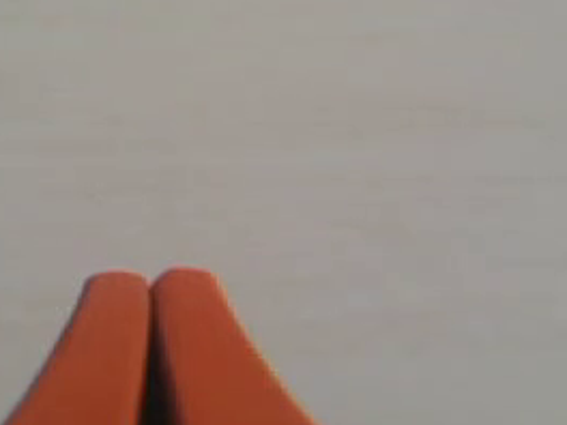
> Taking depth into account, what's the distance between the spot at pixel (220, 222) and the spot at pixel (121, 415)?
28.0 cm
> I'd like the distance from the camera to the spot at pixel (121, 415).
8.8 cm
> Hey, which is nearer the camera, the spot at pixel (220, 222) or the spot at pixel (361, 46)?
The spot at pixel (220, 222)
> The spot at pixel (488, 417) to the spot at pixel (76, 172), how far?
15.6 cm
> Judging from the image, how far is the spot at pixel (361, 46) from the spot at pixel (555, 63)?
7.5 cm
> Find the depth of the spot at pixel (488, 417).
33.4 cm
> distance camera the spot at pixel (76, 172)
37.5 cm
